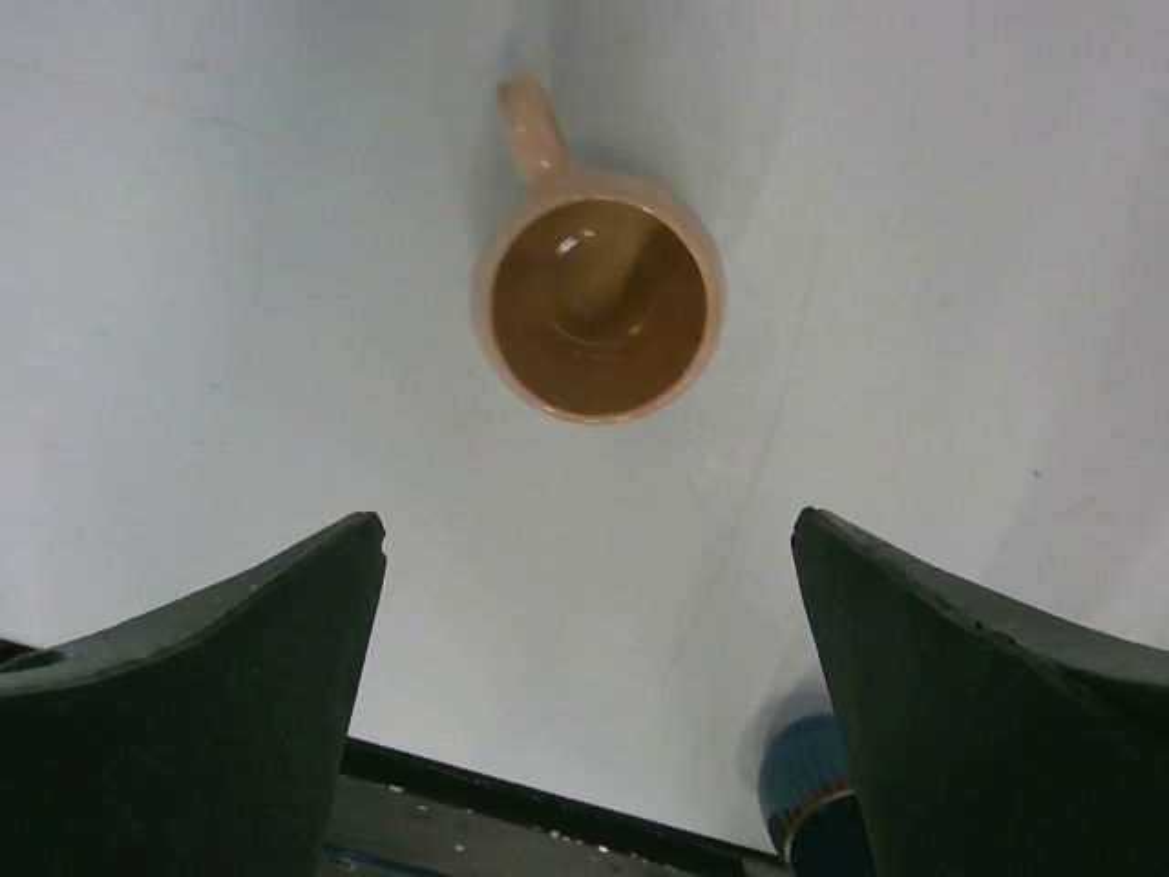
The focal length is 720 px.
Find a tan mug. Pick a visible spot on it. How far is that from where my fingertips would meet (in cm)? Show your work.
Where the fingertips would meet: at (586, 523), depth ~ 14.9 cm
Tan mug: at (598, 282), depth ~ 33.4 cm
Ahead = object depth - fingertip depth = 33.4 - 14.9 = 18.5 cm
Right of the fingertips ~ 0.4 cm
Down from the fingertips ~ -9.2 cm
Straight-line distance = sqrt(ahead**2 + right**2 + down**2) = sqrt(18.5**2 + 0.4**2 + (-9.2)**2) = 20.7 cm
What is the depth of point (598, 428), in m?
0.360
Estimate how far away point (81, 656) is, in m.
0.076
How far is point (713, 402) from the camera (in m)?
0.356
